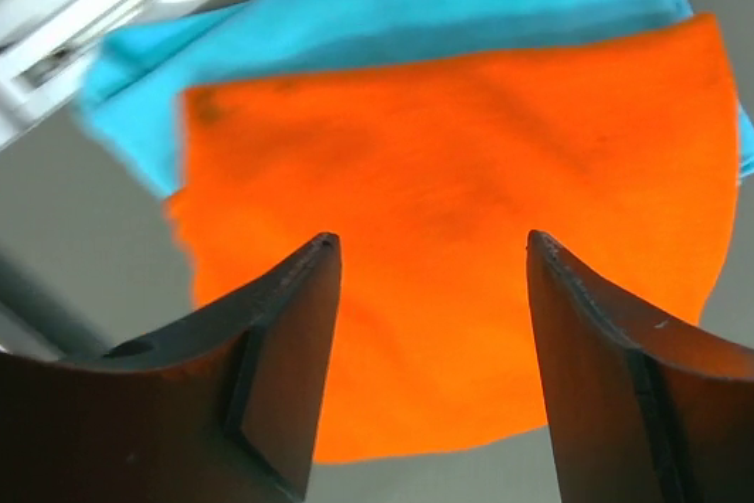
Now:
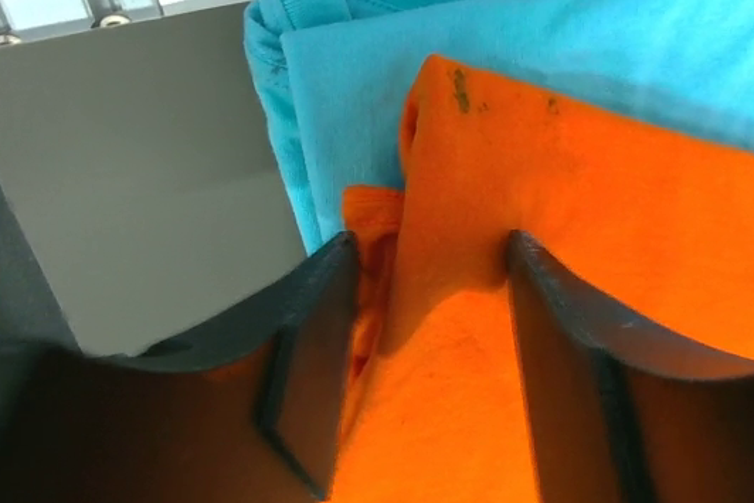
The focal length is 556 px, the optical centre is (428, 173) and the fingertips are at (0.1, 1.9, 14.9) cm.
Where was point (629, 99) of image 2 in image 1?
[379, 46]
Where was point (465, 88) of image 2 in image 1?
[212, 103]
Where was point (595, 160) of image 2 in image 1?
[336, 112]
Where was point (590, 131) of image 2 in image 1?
[326, 93]
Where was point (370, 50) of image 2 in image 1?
[153, 98]
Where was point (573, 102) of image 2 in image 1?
[305, 77]
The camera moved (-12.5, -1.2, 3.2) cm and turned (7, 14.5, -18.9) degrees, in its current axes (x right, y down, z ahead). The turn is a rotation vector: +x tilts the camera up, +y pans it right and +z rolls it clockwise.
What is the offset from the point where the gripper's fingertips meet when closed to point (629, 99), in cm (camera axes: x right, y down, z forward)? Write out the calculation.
Same point in image 1: (379, 46)
Lens distortion: small
Corrected for the turn = (379, 46) rotated by (-7, -14.5, 18.9) degrees = (271, 78)
Shift in x = 271 - 629 = -358 px
Pixels from centre = 271 - 428 = -157 px
Depth = (focal length · move right - pixels from centre · move ahead) / shift = (556 · (-12.5) - (-157) · 3.2) / (-358) = (-6950 - (-502.4)) / (-358) = -6447.6 / (-358) = 18.0 cm
Right of the camera = (x - centre x) · depth / focal length = (629 - 428) · 18.0 / 556 = 6.5 cm
Down from the camera = (y - centre y) · depth / focal length = (99 - 173) · 18.0 / 556 = -2.4 cm
Offset = (right, down, depth) - fingertips = (6.5, -2.4, 18.0) - (0.1, 1.9, 14.9) = (6.4, -4.3, 3.1) cm
Is that point where the fingertips would close? no
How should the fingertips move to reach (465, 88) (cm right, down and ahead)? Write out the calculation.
Same point in image 1: (212, 103)
Lens distortion: small
Corrected for the turn = (212, 103) rotated by (-7, -14.5, 18.9) degrees = (66, 67)
Shift in x = 66 - 465 = -399 px
Pixels from centre = 66 - 428 = -362 px
Depth = (focal length · move right - pixels from centre · move ahead) / shift = (556 · (-12.5) - (-362) · 3.2) / (-399) = (-6950 - (-1158.4)) / (-399) = -5791.6 / (-399) = 14.5 cm
Right of the camera = (x - centre x) · depth / focal length = (465 - 428) · 14.5 / 556 = 1.0 cm
Down from the camera = (y - centre y) · depth / focal length = (88 - 173) · 14.5 / 556 = -2.2 cm
Offset = (right, down, depth) - fingertips = (1.0, -2.2, 14.5) - (0.1, 1.9, 14.9) = (0.9, -4.1, -0.4) cm
Is that point where the fingertips would close? no
